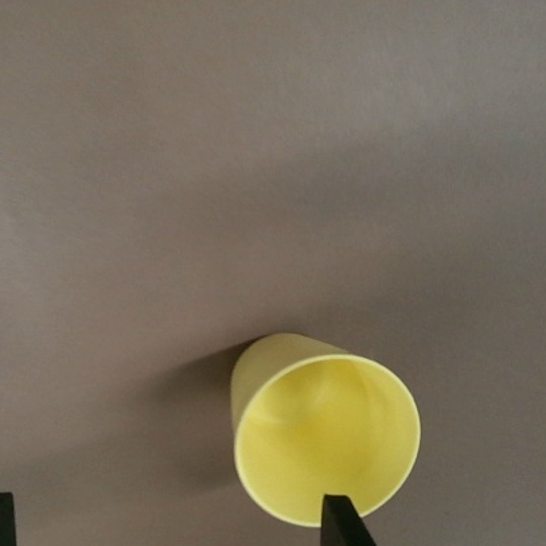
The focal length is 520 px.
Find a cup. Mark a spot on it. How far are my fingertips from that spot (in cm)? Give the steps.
Where the fingertips would meet: pixel (167, 525), depth ≈ 16.4 cm
Cup: pixel (324, 428), depth ≈ 27.0 cm
Ahead = object depth − fingertip depth = 27.0 − 16.4 = 10.6 cm
Right of the fingertips ≈ 7.5 cm
Down from the fingertips ≈ -1.0 cm
Straight-line distance = √(ahead² + right² + down²) = √(10.6² + 7.5² + (-1.0)²) = 13.0 cm
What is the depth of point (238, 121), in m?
0.258
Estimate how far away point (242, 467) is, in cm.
20.8
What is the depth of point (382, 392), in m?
0.229
